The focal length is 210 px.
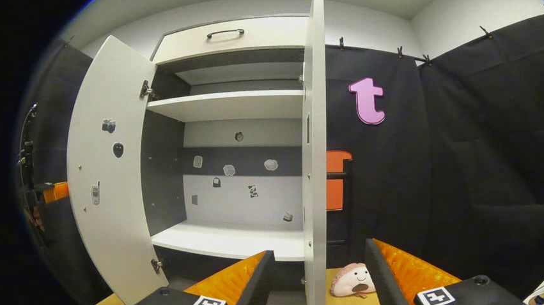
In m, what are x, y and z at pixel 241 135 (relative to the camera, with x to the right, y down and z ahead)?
(-0.114, -0.071, 0.761)

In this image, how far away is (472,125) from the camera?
58.6cm

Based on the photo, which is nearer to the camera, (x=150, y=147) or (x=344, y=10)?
(x=150, y=147)

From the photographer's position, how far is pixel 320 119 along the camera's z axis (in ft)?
0.629

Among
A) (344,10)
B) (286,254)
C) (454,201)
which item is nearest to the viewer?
(286,254)

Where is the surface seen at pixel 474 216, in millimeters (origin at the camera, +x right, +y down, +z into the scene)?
(868, 321, 525)

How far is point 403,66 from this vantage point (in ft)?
3.000

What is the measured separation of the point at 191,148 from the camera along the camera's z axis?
2.554 feet

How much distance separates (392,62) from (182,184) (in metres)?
1.287

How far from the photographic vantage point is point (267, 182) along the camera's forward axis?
0.736 m

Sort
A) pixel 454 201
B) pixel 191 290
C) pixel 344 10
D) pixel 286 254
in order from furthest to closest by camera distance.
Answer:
pixel 344 10, pixel 454 201, pixel 286 254, pixel 191 290

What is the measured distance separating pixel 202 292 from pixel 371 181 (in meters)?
0.946

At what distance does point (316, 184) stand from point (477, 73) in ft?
3.431

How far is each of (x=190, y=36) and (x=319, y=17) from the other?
52.4cm

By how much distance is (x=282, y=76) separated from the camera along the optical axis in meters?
0.711

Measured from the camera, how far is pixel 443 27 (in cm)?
103.7

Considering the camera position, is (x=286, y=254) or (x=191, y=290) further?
(x=286, y=254)

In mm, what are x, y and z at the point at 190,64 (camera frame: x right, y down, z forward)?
(-279, -317, 571)

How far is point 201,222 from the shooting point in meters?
0.733

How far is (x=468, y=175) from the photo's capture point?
0.602 meters

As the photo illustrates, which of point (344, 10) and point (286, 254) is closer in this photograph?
point (286, 254)

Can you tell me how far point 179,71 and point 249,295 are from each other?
2.413ft

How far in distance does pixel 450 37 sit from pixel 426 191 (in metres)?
1.612
